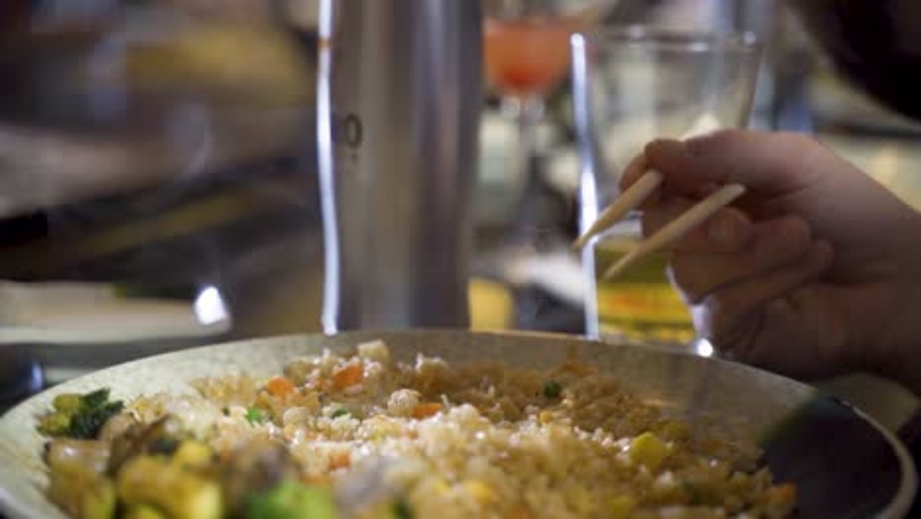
Input: Depth of the drinking glass at (x=618, y=130) from the viewer in cm?
Output: 91 cm.
Input: Tell me if the pair of chopsticks at (x=668, y=229) would slide into a 1.2 cm opening without touching the sides. Write 1 for yes and 0 for no.
Output: 0
Input: narrower than 10 cm, the drinking glass at (x=618, y=130)? Write 1 for yes and 0 for no.
Output: 1
